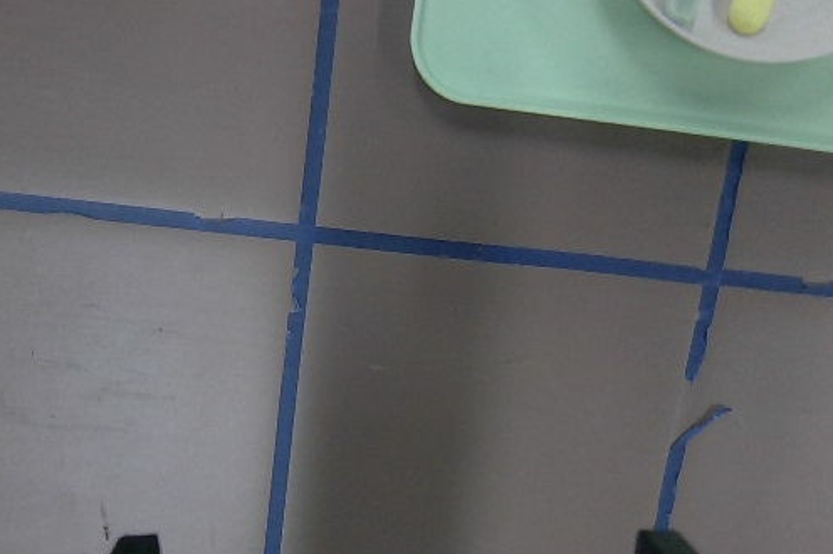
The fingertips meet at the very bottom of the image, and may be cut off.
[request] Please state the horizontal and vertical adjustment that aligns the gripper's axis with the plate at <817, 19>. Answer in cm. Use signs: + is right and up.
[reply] [23.9, 16.5]
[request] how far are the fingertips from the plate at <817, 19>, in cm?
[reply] 42.3
